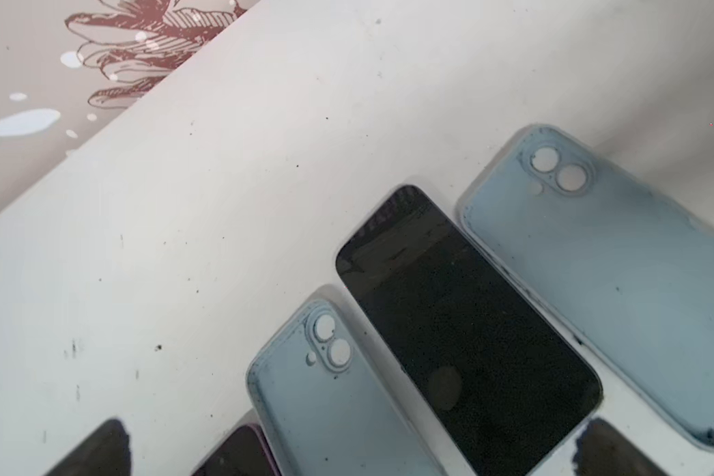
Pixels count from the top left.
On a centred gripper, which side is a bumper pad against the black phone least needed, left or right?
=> left
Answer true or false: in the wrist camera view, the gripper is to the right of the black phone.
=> false
